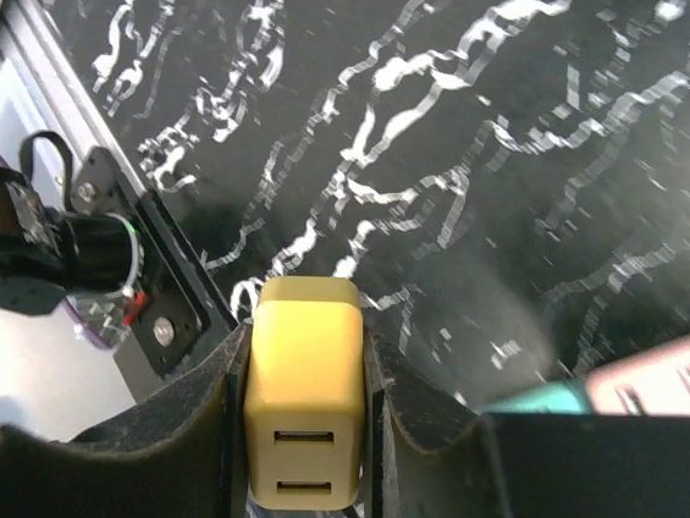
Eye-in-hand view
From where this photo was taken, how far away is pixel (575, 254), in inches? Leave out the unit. 9.5
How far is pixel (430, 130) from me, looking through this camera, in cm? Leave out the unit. 28.1
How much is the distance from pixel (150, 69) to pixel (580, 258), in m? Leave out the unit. 0.344
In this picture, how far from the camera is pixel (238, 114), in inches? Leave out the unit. 14.2
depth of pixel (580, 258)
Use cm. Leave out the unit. 24.0
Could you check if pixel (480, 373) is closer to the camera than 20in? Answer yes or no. yes
